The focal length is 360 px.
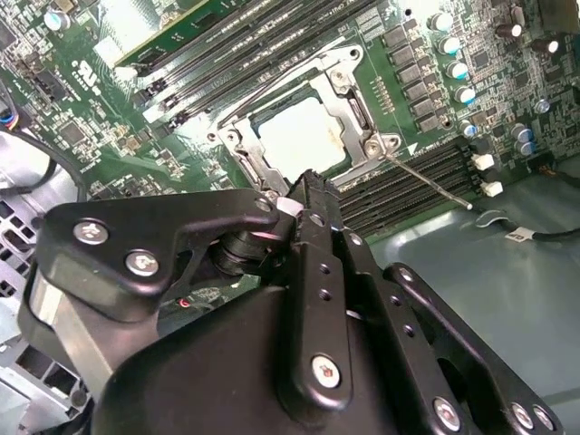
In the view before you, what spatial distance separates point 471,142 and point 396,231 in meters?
0.07

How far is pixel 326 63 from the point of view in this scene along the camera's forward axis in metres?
0.19

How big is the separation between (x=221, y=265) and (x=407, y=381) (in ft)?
0.20

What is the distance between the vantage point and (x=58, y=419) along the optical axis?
0.23 metres

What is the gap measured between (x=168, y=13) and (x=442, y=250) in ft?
0.67

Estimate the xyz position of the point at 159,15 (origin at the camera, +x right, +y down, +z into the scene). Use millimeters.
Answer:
(-66, -104, 185)

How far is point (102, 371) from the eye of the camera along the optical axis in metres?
0.06

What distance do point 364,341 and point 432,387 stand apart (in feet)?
0.06

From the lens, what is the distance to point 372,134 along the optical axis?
210 mm

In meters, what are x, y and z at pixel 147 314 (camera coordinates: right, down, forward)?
(-0.027, 0.019, 0.069)

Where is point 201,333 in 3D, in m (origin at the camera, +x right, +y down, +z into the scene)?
(-0.016, 0.022, 0.067)

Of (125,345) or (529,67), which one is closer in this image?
(125,345)

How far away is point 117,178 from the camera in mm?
233

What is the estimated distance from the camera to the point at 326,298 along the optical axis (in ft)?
0.28

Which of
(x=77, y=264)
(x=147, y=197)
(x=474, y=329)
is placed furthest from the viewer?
(x=474, y=329)

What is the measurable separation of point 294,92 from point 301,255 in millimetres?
130

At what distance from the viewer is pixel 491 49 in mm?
188

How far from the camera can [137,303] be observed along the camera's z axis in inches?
2.59

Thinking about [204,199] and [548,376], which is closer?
[204,199]

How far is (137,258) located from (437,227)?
8.38 inches

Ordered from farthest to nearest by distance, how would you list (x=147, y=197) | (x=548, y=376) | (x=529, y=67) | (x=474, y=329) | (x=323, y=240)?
(x=529, y=67) → (x=474, y=329) → (x=548, y=376) → (x=323, y=240) → (x=147, y=197)

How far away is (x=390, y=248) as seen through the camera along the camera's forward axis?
0.802ft

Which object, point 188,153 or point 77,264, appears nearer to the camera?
point 77,264
